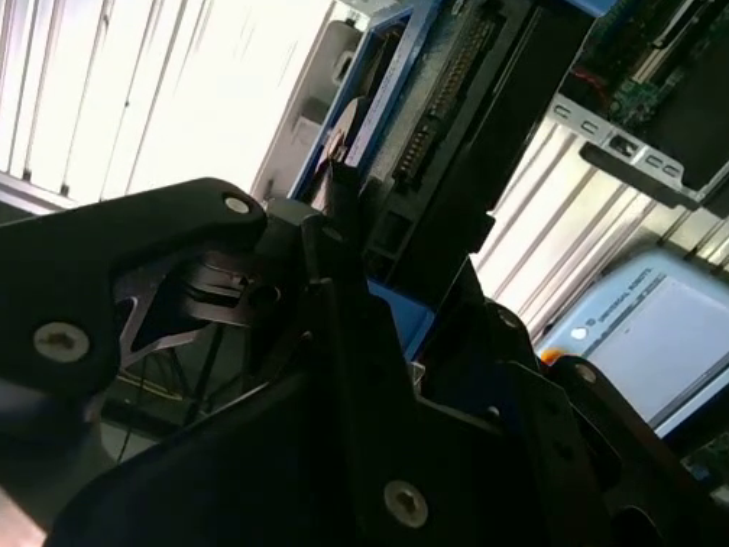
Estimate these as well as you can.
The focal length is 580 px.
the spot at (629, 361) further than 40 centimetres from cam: Yes
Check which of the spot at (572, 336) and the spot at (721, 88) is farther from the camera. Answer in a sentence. Comparing how far the spot at (572, 336) and the spot at (721, 88) are from the camera, the farther is the spot at (572, 336).
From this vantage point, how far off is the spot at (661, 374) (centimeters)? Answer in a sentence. The camera's distance to the spot at (661, 374) comes out to 69.0 centimetres.
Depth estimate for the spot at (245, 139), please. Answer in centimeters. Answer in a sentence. The estimated depth of the spot at (245, 139) from the camera is 56.4 centimetres.
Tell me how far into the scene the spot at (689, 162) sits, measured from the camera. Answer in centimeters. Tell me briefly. The depth at the spot at (689, 162) is 43.0 centimetres.
